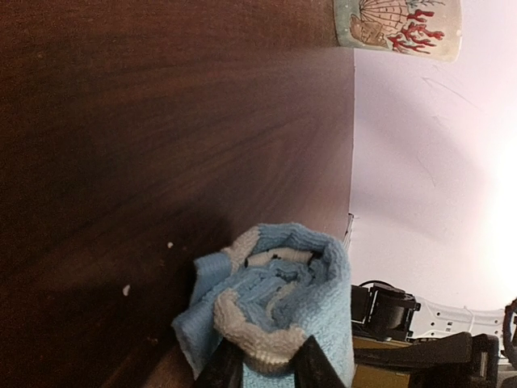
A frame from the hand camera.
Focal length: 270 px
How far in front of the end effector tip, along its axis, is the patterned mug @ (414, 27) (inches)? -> 7.9 inches
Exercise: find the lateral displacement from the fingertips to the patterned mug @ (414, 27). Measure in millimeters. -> 148 millimeters right
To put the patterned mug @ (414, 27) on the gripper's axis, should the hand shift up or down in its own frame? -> up
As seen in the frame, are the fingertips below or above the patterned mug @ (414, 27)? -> below
